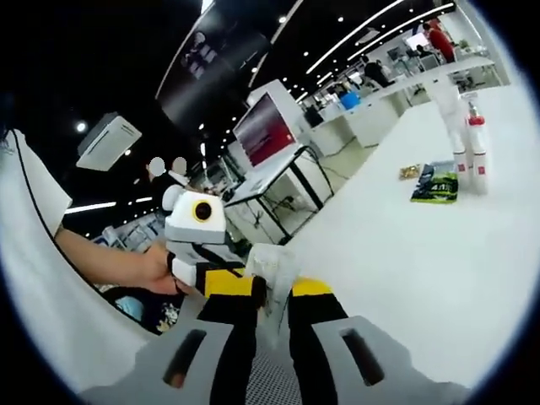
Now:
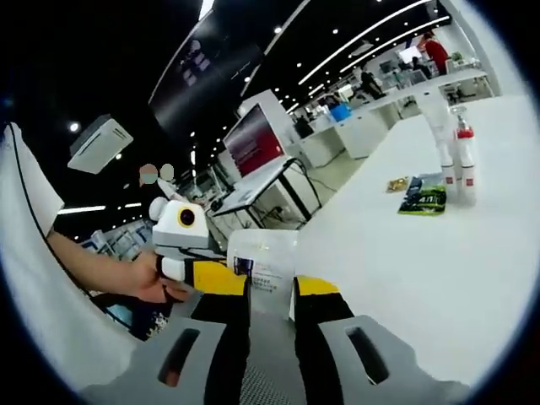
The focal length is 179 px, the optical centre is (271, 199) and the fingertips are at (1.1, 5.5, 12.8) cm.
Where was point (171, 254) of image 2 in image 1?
[182, 253]
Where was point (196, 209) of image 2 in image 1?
[213, 202]
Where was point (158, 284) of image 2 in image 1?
[169, 277]
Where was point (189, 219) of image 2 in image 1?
[205, 213]
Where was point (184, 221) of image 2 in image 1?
[199, 215]
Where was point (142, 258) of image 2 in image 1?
[153, 251]
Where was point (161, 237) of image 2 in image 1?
[174, 232]
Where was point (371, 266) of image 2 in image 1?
[384, 255]
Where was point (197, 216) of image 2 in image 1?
[214, 209]
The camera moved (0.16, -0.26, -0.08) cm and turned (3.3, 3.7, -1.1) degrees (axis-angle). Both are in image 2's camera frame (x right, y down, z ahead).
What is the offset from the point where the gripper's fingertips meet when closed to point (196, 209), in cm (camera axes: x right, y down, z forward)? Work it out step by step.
Match in image 1: (213, 202)
Lens distortion: small
With the camera's turn undone = (213, 202) rotated by (-3.3, -3.7, 1.1) degrees = (200, 211)
Shift in x = 200 - 196 = 4 px, too small to triangulate
Depth by eye ≈ 23.3 cm
Right of the camera ≈ -10.5 cm
Down from the camera ≈ 1.4 cm
From the fingertips = (right, down, depth) - fingertips = (-10.5, 1.4, 23.3) - (1.1, 5.5, 12.8) = (-11.6, -4.1, 10.5) cm
Is that point where the fingertips would close? no
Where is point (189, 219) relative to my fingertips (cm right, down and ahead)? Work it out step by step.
Match in image 1: (205, 213)
Lens distortion: small
With the camera's turn undone = (205, 213) rotated by (-3.3, -3.7, 1.1) degrees = (191, 223)
Shift in y = 223 - 219 = 4 px, too small to triangulate
Depth by eye ≈ 22.4 cm
Right of the camera ≈ -11.2 cm
Down from the camera ≈ 2.7 cm
From the fingertips = (right, down, depth) - fingertips = (-11.2, 2.7, 22.4) - (1.1, 5.5, 12.8) = (-12.3, -2.8, 9.6) cm
Is that point where the fingertips would close? no
